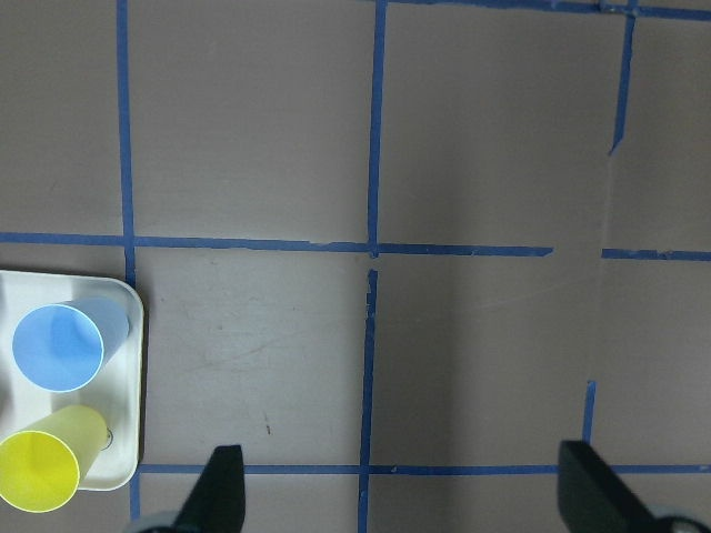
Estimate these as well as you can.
Quick one: depth of point column 349, row 234? Tell me briefly. Answer: Point column 349, row 234 sits about 0.517 m away.
How distant is point column 349, row 234 from point column 518, row 319? Tell me briefly. Answer: My estimate is 0.197 m.
the depth at point column 504, row 71? Tell me briefly. Answer: Approximately 0.503 m.
Compute the depth of point column 134, row 399 in camera coordinates. Tell me briefly. Answer: Roughly 0.524 m.
Is point column 159, row 423 more than 0.34 m from where the picture was taken? Answer: Yes.
Guess how far point column 247, row 303 is from the lens. Tell me briefly. Answer: Roughly 0.521 m from the viewpoint.
At what distance from the camera does point column 436, row 171 appear? Tell me briefly. Answer: Approximately 0.513 m.
Find the distance between point column 518, row 319 and the camera. Tell me briefly. Answer: Point column 518, row 319 sits about 0.539 m away.
